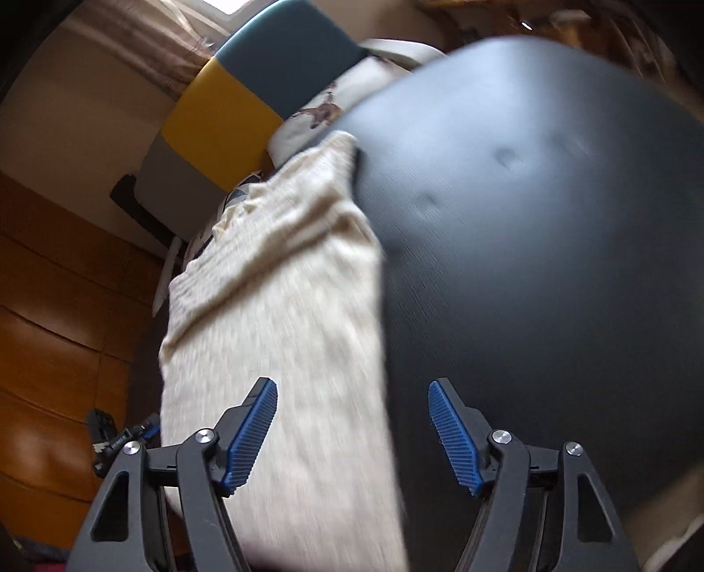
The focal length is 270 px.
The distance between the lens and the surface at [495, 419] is 13 cm.
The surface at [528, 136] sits 17 cm from the camera.
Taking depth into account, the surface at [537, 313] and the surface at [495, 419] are 7 cm apart.
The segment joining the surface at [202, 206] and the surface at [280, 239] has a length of 98 cm.
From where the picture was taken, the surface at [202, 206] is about 100 cm away.
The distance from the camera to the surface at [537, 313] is 13 cm.
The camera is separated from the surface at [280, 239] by 28 cm.
